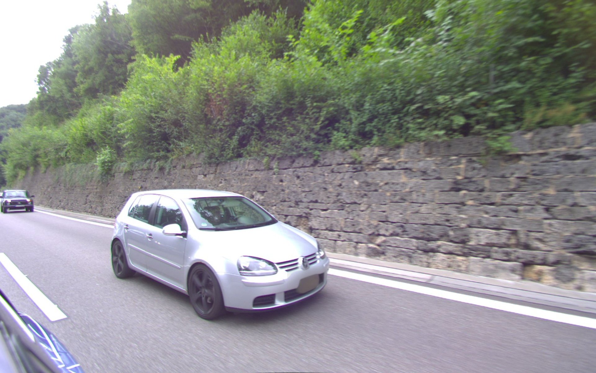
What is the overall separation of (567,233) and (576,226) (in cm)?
15

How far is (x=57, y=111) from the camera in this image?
5999cm

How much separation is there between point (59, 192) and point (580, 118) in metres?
30.4

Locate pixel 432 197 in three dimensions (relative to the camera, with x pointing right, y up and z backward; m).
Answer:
(2.49, -0.21, -5.53)

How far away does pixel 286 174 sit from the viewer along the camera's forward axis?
8.04 meters

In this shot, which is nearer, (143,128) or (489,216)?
(489,216)

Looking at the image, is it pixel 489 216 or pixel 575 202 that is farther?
pixel 489 216

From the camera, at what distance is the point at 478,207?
16.5 ft

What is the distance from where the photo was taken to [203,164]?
35.3 ft

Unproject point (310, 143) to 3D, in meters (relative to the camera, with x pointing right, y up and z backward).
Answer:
(0.44, 1.07, -8.08)

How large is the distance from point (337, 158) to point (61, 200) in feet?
81.5

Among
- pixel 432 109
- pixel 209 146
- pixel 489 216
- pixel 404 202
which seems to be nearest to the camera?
pixel 489 216

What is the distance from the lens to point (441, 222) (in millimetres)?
5369

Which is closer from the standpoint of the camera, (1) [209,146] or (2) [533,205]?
(2) [533,205]

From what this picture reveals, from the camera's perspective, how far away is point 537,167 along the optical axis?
466cm

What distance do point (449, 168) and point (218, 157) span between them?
23.1 feet

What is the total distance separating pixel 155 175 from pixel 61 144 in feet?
64.1

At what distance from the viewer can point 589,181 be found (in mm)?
4265

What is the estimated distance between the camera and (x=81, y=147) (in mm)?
22080

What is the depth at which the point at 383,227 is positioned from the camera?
19.7ft

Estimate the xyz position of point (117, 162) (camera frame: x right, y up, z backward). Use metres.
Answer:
(-9.69, 1.23, -17.07)

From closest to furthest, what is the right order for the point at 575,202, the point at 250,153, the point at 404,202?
1. the point at 575,202
2. the point at 404,202
3. the point at 250,153

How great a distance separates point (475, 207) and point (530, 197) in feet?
2.39
